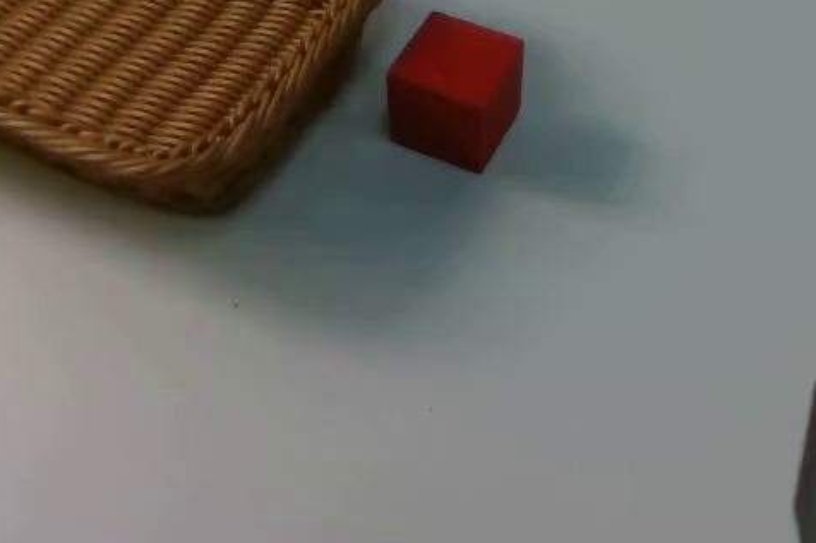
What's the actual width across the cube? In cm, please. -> around 6.7 cm
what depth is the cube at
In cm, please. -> around 47.6 cm
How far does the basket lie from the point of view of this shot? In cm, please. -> around 55.9 cm
